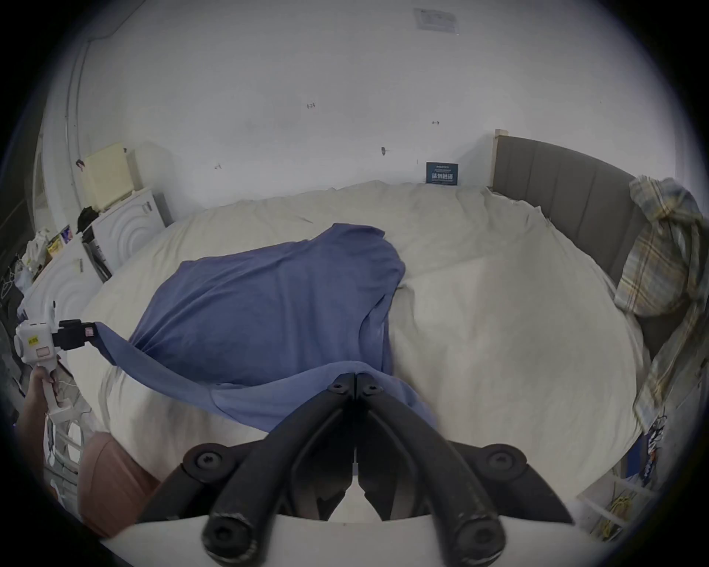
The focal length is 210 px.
### How far off is the point at x=291, y=288 from whoever took this picture?
A: 39 cm
B: 171 cm
C: 81 cm
A: 39 cm

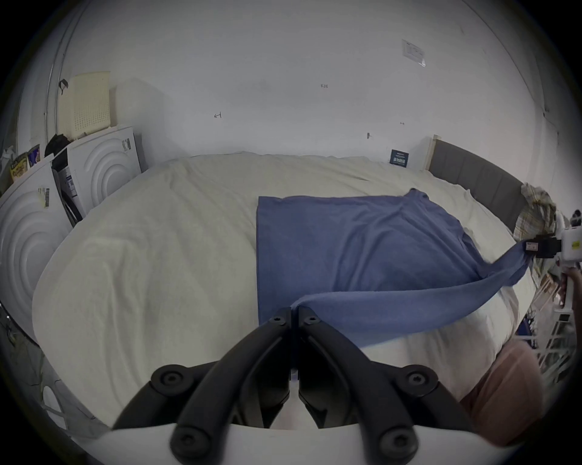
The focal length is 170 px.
### How far off is the point at x=230, y=294 from whoever took this picture?
A: 23 cm
B: 50 cm
A: 23 cm

